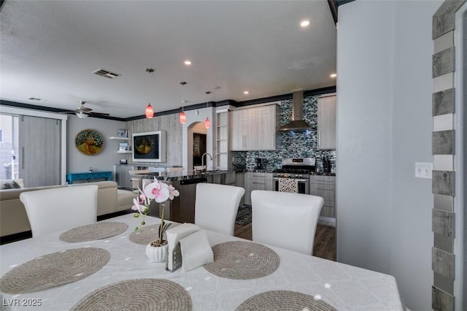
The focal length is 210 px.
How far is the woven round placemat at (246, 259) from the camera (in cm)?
99.9
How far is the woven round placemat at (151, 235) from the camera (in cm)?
130.4
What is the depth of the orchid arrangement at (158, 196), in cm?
100.8
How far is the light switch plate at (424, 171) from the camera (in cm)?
142.4
